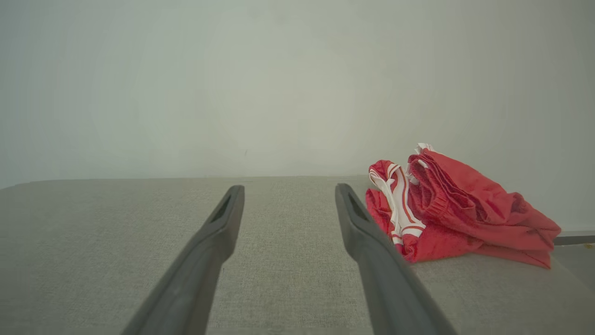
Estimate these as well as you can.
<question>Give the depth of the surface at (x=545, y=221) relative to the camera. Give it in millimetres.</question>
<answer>Looks like 260mm.</answer>
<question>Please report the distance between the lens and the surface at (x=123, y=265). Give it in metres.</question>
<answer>Estimated at 0.259m.</answer>
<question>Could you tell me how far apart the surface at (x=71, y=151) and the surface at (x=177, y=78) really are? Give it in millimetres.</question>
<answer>416mm or so.</answer>
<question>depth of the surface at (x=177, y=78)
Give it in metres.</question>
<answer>0.551m, roughly.</answer>
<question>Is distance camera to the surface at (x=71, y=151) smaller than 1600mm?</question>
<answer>Yes</answer>
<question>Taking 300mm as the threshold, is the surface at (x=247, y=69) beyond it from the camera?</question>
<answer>Yes</answer>
